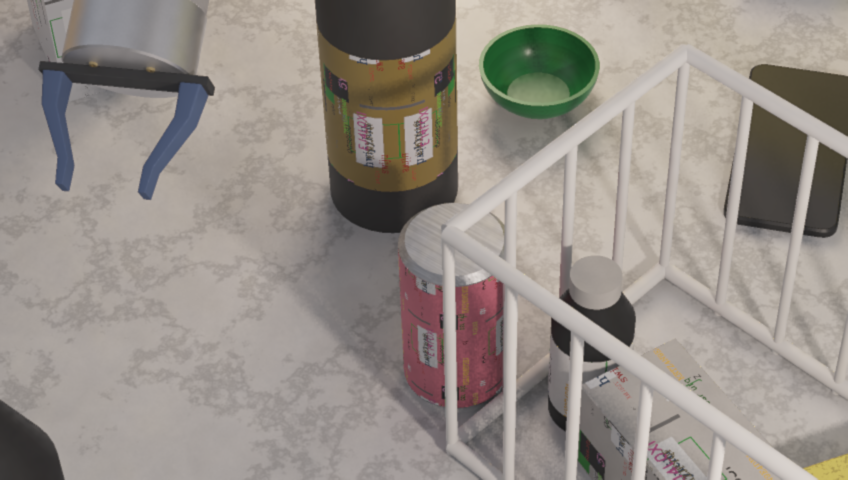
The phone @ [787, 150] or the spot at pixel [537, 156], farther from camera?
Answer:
the phone @ [787, 150]
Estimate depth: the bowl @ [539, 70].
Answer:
approximately 1.407 m
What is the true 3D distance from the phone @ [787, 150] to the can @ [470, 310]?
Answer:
approximately 0.321 m
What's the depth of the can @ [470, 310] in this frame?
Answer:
approximately 1.134 m
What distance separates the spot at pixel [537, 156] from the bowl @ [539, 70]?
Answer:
approximately 0.345 m
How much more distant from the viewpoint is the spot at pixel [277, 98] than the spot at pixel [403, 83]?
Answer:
approximately 0.191 m
